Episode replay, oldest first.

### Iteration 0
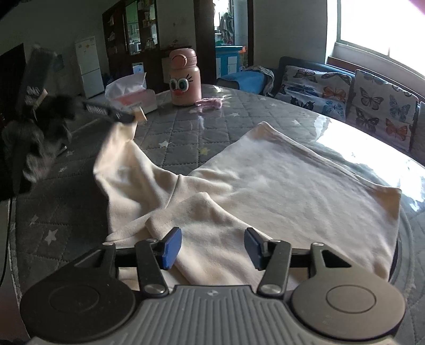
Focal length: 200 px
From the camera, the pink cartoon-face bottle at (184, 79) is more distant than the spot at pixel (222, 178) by 17.1 centimeters.

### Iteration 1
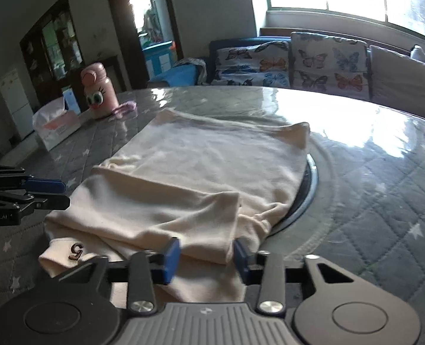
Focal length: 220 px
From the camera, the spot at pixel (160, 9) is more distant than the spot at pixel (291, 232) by 308.2 centimeters.
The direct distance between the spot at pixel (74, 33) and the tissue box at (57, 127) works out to 307.8 centimeters.
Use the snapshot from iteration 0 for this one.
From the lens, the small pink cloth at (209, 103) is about 45.8 centimeters away.
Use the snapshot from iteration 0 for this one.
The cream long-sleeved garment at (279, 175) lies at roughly 26.9 centimeters from the camera.
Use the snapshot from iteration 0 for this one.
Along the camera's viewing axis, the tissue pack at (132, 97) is 42.1 centimeters out.
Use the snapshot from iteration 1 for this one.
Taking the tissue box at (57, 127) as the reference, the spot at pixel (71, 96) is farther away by 288.1 centimeters.
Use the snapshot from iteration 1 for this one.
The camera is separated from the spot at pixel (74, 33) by 228.0 centimeters.
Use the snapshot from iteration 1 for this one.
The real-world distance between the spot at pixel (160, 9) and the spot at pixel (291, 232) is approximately 454.3 centimeters.
